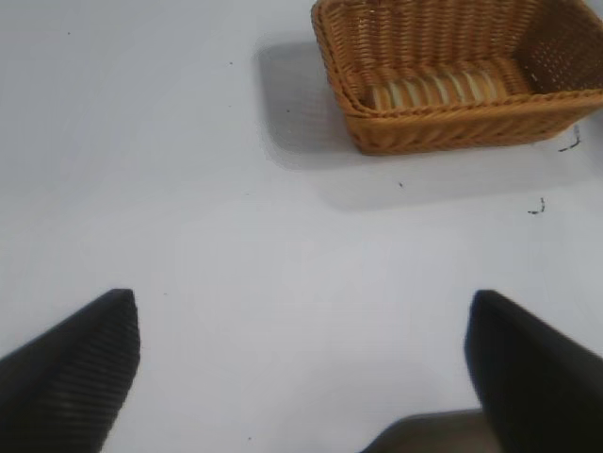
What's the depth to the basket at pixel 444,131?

40.3 cm

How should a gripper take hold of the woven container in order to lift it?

It should grasp the rim firmly but gently and keep the container level so that its contents do not spill.

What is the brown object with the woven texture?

It is a wicker-style basket.

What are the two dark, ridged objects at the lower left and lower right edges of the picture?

The gripper's fingers.

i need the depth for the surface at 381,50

49.3 cm

